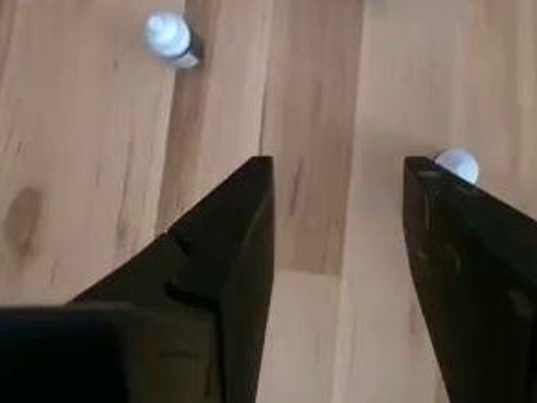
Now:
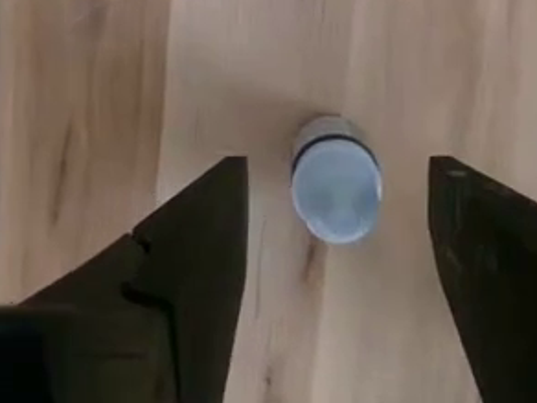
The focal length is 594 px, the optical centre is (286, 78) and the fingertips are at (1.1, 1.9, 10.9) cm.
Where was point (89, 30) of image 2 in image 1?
[314, 107]
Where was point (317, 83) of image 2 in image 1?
[435, 134]
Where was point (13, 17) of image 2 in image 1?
[275, 101]
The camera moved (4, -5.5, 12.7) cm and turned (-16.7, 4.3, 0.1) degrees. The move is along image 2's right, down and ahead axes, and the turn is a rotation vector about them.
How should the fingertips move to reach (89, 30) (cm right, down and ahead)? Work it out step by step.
Match in image 1: (314, 107)
Lens distortion: small
With the camera's turn undone = (314, 107) rotated by (16.7, -4.3, -0.1) degrees = (269, -69)
Parallax in x = 269 - 89 = 180 px
Pixels from centre = 269 - 286 = -17 px
Depth = (focal length × move right - pixels from centre × move ahead) / parallax = (594 × 4 - (-17) × 12.7) / 180 = (2376 - (-215.9)) / 180 = 2591.9 / 180 = 14.4 cm
Right of the camera = (x - centre x) × depth / focal length = (89 - 286) × 14.4 / 594 = -4.8 cm
Down from the camera = (y - centre y) × depth / focal length = (30 - 78) × 14.4 / 594 = -1.2 cm
From the fingertips = (right, down, depth) - fingertips = (-4.8, -1.2, 14.4) - (1.1, 1.9, 10.9) = (-5.9, -3.1, 3.5) cm
Between the fingers? no
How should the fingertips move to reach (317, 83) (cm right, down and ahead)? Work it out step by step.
Match in image 1: (435, 134)
Lens distortion: small
With the camera's turn undone = (435, 134) rotated by (16.7, -4.3, -0.1) degrees = (390, -41)
Parallax in y = -41 - 83 = -124 px
Pixels from centre = -41 - 78 = -119 px
Depth = (focal length × move down - pixels from centre × move ahead) / parallax = (594 × (-5.5) - (-119) × 12.7) / (-124) = (-3267 - (-1511.3)) / (-124) = -1755.7 / (-124) = 14.2 cm
Right of the camera = (x - centre x) × depth / focal length = (317 - 286) × 14.2 / 594 = 0.7 cm
Down from the camera = (y - centre y) × depth / focal length = (83 - 78) × 14.2 / 594 = 0.1 cm
From the fingertips = (right, down, depth) - fingertips = (0.7, 0.1, 14.2) - (1.1, 1.9, 10.9) = (-0.4, -1.8, 3.3) cm
Between the fingers? no
